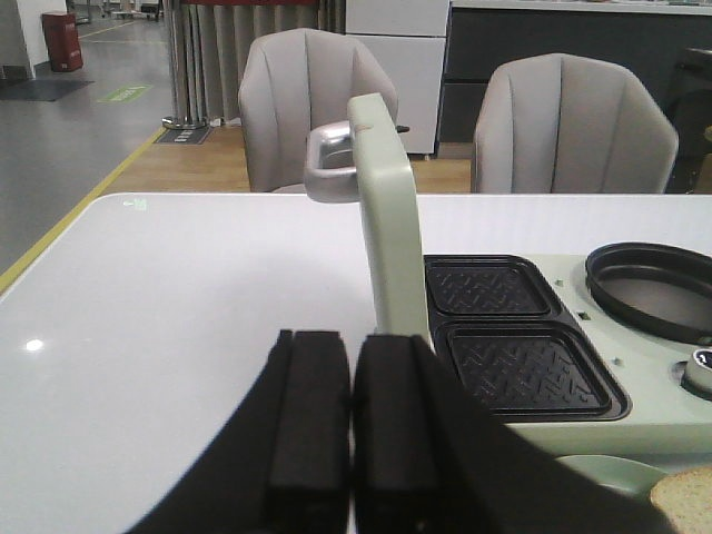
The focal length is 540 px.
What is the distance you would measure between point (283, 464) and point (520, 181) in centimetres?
141.3

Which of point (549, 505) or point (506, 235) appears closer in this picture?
point (549, 505)

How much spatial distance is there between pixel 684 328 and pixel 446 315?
20.1 cm

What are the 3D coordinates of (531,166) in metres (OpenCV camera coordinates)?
(0.446, -0.195, 1.403)

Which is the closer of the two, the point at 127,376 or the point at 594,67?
the point at 127,376

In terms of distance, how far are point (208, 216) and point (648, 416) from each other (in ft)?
2.068

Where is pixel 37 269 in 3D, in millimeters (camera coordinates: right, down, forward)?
(-392, 34, 675)

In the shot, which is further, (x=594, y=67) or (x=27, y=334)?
(x=594, y=67)

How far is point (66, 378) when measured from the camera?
0.503 metres

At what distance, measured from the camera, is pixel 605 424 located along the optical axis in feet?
1.297

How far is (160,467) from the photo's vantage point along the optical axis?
41.9 centimetres

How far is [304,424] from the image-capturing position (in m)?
0.083

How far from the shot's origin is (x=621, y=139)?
1344mm

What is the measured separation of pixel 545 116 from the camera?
138.2cm

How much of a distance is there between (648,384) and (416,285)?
232 millimetres

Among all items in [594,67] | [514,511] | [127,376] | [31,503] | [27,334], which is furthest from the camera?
[594,67]

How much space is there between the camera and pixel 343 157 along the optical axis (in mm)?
451

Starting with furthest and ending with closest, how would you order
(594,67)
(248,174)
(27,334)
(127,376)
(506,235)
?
(248,174)
(594,67)
(506,235)
(27,334)
(127,376)

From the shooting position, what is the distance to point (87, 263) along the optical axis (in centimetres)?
69.1

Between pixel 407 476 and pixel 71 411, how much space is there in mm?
476

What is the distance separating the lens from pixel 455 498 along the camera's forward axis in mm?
71

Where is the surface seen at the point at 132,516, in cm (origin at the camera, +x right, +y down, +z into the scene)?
(-15.5, 19.0, 38.1)

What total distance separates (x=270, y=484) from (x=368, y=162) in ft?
0.892
